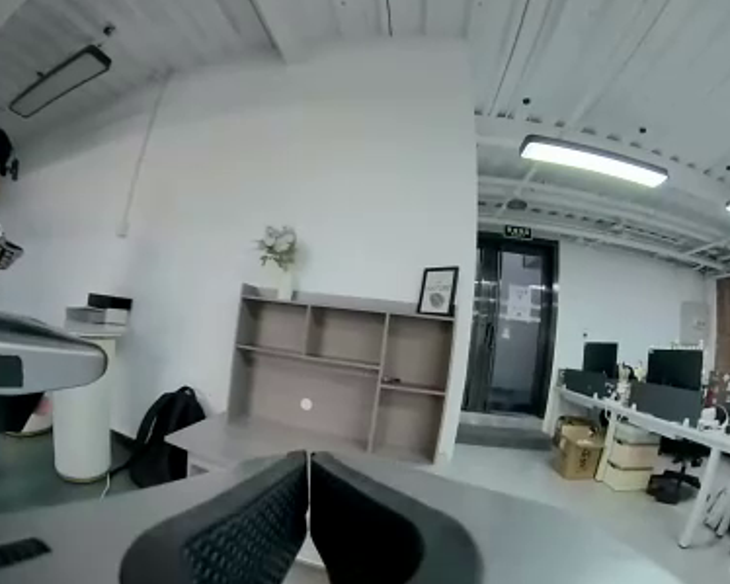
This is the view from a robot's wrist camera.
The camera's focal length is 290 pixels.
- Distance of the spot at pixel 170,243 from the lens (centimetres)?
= 142.4
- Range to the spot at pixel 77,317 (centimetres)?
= 114.5
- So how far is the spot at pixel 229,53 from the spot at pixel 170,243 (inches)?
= 56.8
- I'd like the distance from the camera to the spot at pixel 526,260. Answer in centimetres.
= 403.6
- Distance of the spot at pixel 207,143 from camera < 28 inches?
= No
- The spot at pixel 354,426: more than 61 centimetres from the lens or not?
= Yes
